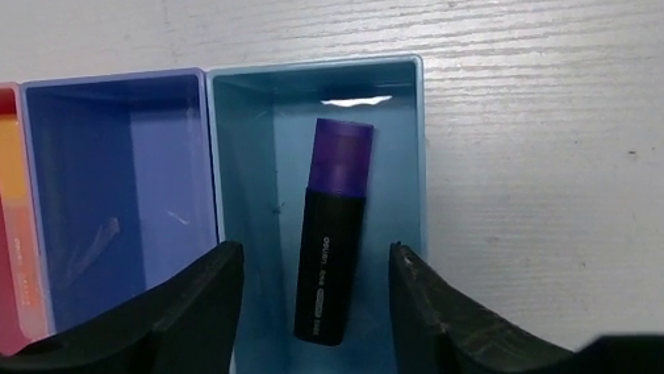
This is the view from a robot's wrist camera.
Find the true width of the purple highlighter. Best guess: 1.0 inches.
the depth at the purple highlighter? 9.0 inches from the camera.
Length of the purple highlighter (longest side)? I'd say 4.1 inches.
